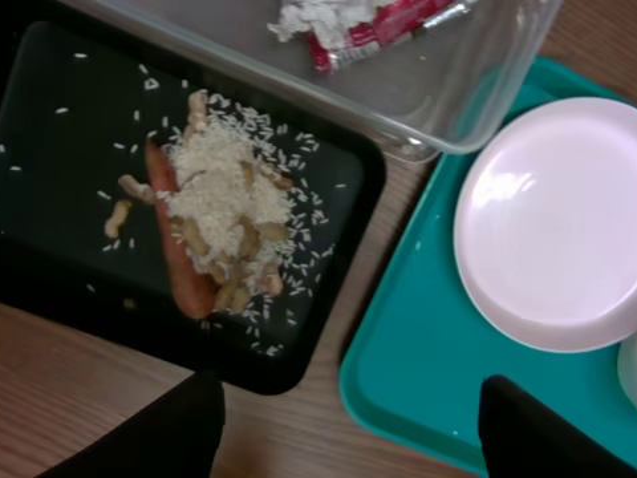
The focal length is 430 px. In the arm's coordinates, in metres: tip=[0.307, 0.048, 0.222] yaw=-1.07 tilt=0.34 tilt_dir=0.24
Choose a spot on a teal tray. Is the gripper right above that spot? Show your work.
Teal tray: at (429, 349)
Spot straight below the gripper: (323, 247)
Offset right in the image ≈ 0.083 m
Offset up in the image ≈ -0.081 m
Image right, in the arm's axes = (cos(yaw), sin(yaw)) = (cos(-1.07), sin(-1.07)) = (0.480, -0.877)
Image up, in the arm's axes = (-sin(yaw), cos(yaw)) = (0.877, 0.480)
Move = offset right × image right + offset up × image up = 0.083 × (0.480, -0.877) + (-0.081) × (0.877, 0.480) = (-0.031, -0.112) m
Target = tip + move = (0.307, 0.048) + (-0.031, -0.112) = (0.276, -0.064) m
Length of the move = √((-0.031)² + (-0.112)²) = 0.116 m
Lined up (within 0.02 m)? 0.116 ≥ 0.02, so no
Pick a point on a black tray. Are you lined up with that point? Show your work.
Black tray: at (25, 263)
Spot straight below the gripper: (323, 247)
Offset right in the image ≈ -0.213 m
Offset up in the image ≈ -0.011 m
Image right, in the arm's axes = (cos(yaw), sin(yaw)) = (cos(-1.07), sin(-1.07)) = (0.480, -0.877)
Image up, in the arm's axes = (-sin(yaw), cos(yaw)) = (0.877, 0.480)
Move = offset right × image right + offset up × image up = -0.213 × (0.480, -0.877) + (-0.011) × (0.877, 0.480) = (-0.112, 0.182) m
Target = tip + move = (0.307, 0.048) + (-0.112, 0.182) = (0.195, 0.230) m
Length of the move = √((-0.112)² + 0.182²) = 0.214 m
Lined up (within 0.02 m)? 0.214 ≥ 0.02, so no
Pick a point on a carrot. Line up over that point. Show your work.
Carrot: at (194, 287)
Spot straight below the gripper: (323, 247)
Offset right in the image ≈ -0.088 m
Offset up in the image ≈ -0.024 m
Image right, in the arm's axes = (cos(yaw), sin(yaw)) = (cos(-1.07), sin(-1.07)) = (0.480, -0.877)
Image up, in the arm's axes = (-sin(yaw), cos(yaw)) = (0.877, 0.480)
Move = offset right × image right + offset up × image up = -0.088 × (0.480, -0.877) + (-0.024) × (0.877, 0.480) = (-0.063, 0.066) m
Target = tip + move = (0.307, 0.048) + (-0.063, 0.066) = (0.244, 0.114) m
Length of the move = √((-0.063)² + 0.066²) = 0.091 m
Lined up already (within 0.02 m)? 0.091 ≥ 0.02, so no
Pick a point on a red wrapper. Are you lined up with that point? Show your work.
Red wrapper: at (361, 41)
Spot straight below the gripper: (323, 247)
Offset right in the image ≈ 0.023 m
Offset up in the image ≈ 0.138 m
Image right, in the arm's axes = (cos(yaw), sin(yaw)) = (cos(-1.07), sin(-1.07)) = (0.480, -0.877)
Image up, in the arm's axes = (-sin(yaw), cos(yaw)) = (0.877, 0.480)
Move = offset right × image right + offset up × image up = 0.023 × (0.480, -0.877) + 0.138 × (0.877, 0.480) = (0.132, 0.046) m
Target = tip + move = (0.307, 0.048) + (0.132, 0.046) = (0.439, 0.094) m
Length of the move = √(0.132² + 0.046²) = 0.140 m
Lined up (within 0.02 m)? 0.140 ≥ 0.02, so no
